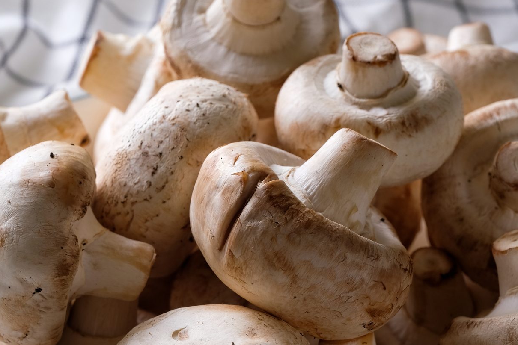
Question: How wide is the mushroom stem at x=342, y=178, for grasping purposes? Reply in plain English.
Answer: 1.8cm

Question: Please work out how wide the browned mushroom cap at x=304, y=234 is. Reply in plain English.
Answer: 5.5cm or so.

